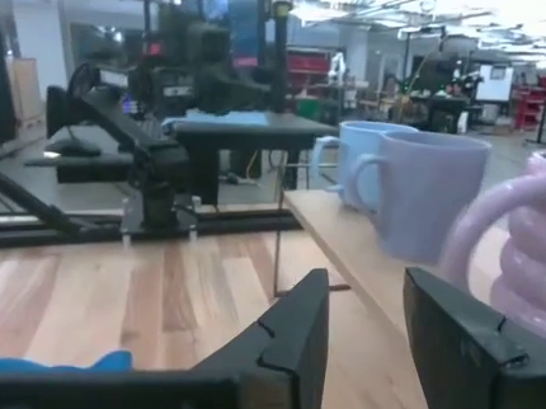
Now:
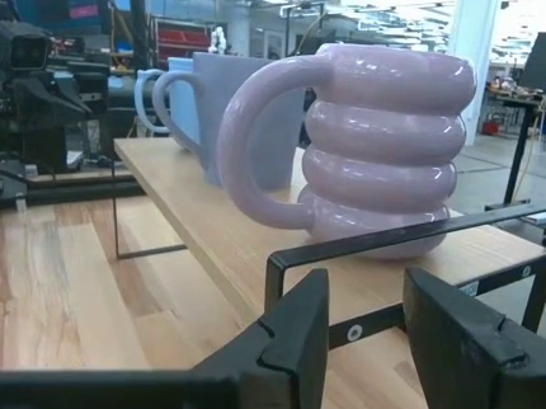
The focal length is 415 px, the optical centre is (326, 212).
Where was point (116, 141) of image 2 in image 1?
[287, 195]
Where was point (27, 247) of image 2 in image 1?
[201, 277]
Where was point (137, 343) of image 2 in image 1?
hidden
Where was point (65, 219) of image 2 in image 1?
[227, 251]
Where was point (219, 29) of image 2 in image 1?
[339, 55]
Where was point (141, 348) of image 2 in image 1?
hidden
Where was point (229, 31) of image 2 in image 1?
[347, 54]
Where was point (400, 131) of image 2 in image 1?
out of view
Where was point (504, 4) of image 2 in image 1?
out of view
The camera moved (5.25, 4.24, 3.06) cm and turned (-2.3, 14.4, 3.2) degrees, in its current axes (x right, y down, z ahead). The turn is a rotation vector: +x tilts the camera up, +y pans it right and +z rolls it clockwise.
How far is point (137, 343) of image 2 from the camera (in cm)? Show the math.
Same point in image 1: hidden, so can't triangulate
Estimated depth ~ 36.8 cm
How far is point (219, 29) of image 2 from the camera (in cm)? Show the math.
Same point in image 1: (339, 55)
Lens distortion: small
Without the rotation = (339, 55) rotated by (2.3, -14.4, -3.2) degrees = (223, 33)
Disparity in x = 223 - 219 = 4 px, too small to triangulate
Estimated depth ~ 458.0 cm
